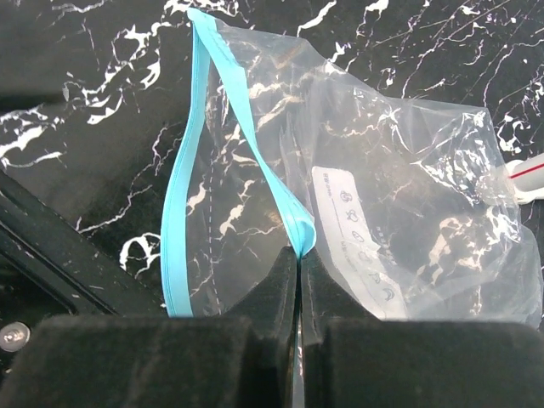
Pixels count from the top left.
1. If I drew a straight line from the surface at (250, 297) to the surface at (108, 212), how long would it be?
about 0.243 meters
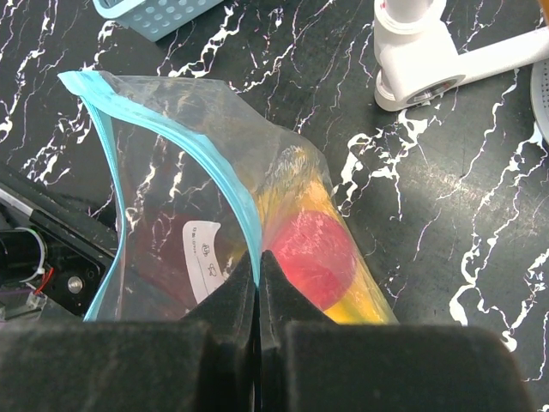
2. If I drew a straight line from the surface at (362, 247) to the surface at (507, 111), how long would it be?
about 0.175 meters
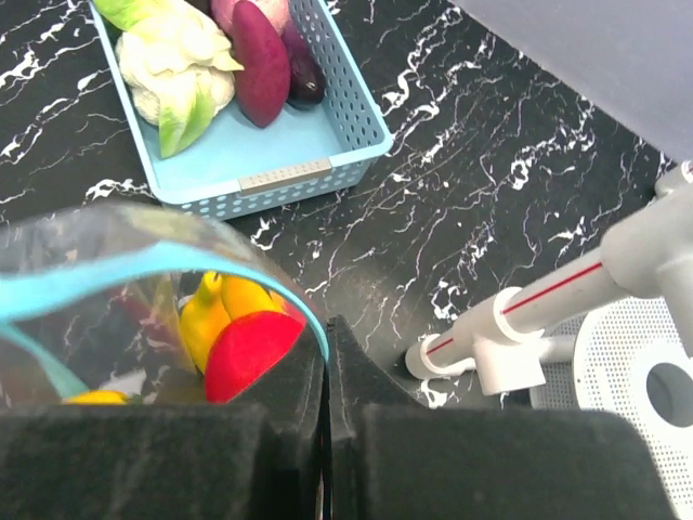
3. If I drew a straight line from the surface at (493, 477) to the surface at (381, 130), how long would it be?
about 0.413 meters
